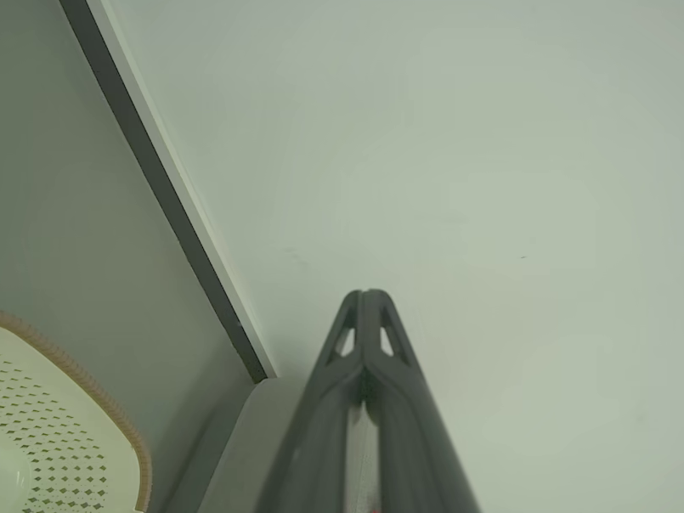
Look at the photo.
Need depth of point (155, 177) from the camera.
68.9 centimeters
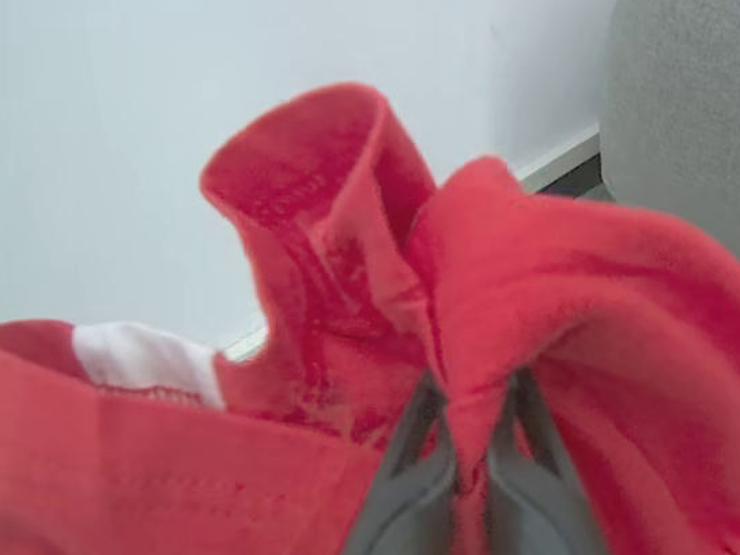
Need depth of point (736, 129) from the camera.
36.8 centimeters
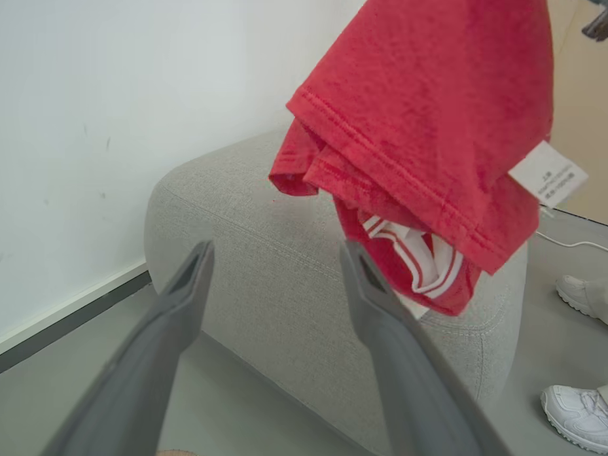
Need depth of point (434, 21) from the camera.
19.8 centimeters
